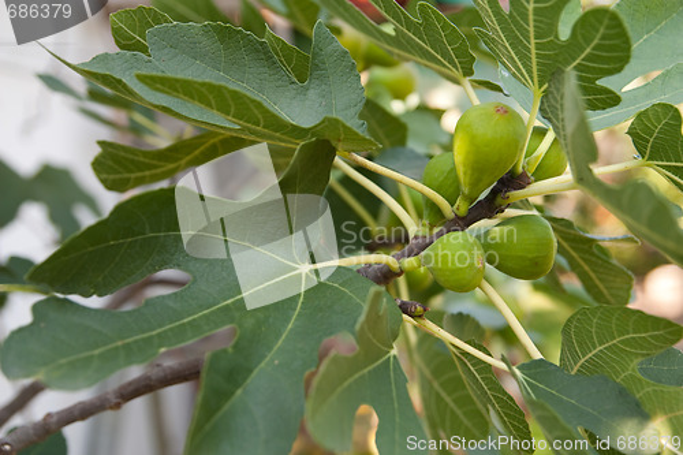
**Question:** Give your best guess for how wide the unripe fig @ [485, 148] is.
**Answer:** About 28 mm across.

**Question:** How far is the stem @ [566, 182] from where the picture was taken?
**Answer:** 419 mm, roughly.

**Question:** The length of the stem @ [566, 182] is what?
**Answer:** 68 mm end to end.

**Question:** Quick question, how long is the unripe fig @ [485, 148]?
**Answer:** About 50 mm.

